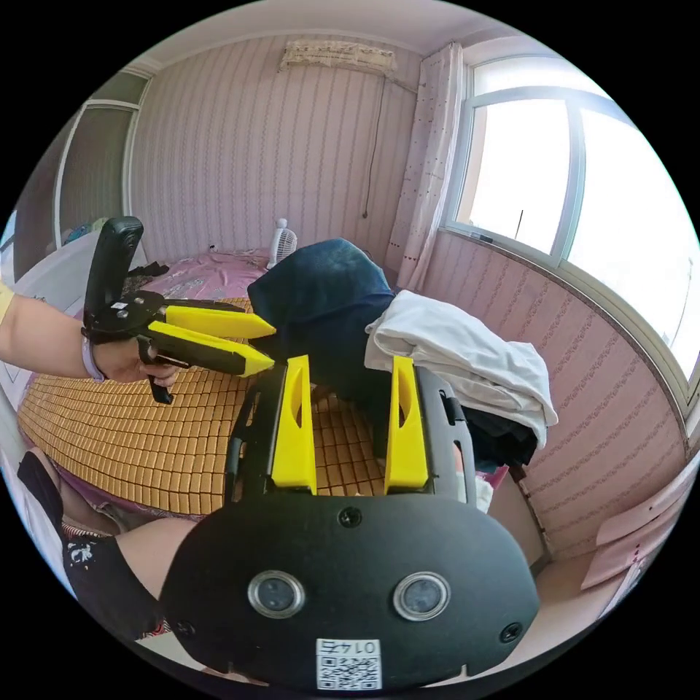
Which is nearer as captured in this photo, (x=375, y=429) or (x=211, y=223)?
(x=375, y=429)

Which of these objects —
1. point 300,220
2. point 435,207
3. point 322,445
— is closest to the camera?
point 322,445

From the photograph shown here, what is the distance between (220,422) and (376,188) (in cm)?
229.8

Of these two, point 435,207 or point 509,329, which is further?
point 435,207

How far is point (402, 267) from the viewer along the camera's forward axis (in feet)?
5.35

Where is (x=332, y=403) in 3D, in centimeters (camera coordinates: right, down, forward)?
(-4.6, 11.6, 49.6)

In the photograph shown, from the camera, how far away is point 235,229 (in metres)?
1.57

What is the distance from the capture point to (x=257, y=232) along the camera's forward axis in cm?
166.4

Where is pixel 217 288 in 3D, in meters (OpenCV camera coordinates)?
(-0.740, -0.376, 0.966)

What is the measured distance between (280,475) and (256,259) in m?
1.69

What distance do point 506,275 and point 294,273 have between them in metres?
1.18

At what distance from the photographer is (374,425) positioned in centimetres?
43.2

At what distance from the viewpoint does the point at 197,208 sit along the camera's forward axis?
1.31 m

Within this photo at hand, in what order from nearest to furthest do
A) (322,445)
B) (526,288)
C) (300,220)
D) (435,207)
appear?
(322,445)
(526,288)
(435,207)
(300,220)

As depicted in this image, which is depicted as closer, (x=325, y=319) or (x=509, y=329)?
(x=325, y=319)

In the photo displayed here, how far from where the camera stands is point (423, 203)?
49.58 inches

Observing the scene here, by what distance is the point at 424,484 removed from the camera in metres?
0.06

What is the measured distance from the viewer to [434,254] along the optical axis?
153.1cm

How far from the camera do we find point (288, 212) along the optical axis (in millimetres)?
1632

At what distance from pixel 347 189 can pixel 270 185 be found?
73.9cm

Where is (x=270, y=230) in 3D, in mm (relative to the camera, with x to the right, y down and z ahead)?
(-782, -1222, 1686)

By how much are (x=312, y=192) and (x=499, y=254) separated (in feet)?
5.52

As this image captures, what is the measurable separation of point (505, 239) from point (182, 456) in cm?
185.9
